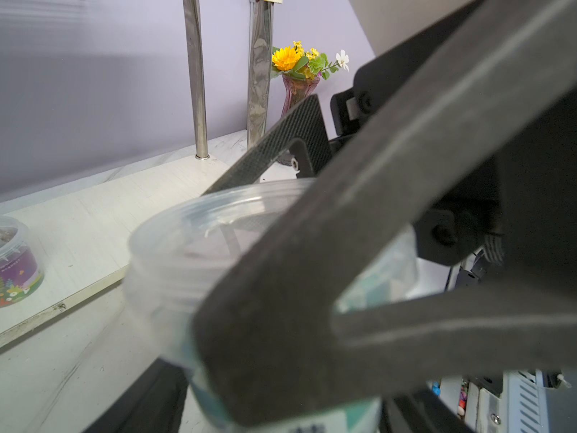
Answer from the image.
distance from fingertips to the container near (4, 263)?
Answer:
My estimate: 29.3 cm.
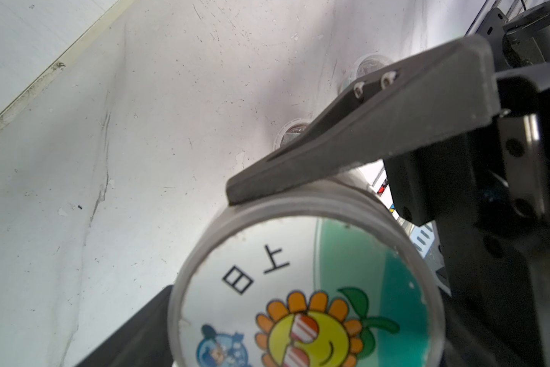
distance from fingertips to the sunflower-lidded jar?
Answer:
My estimate: 2.3 cm.
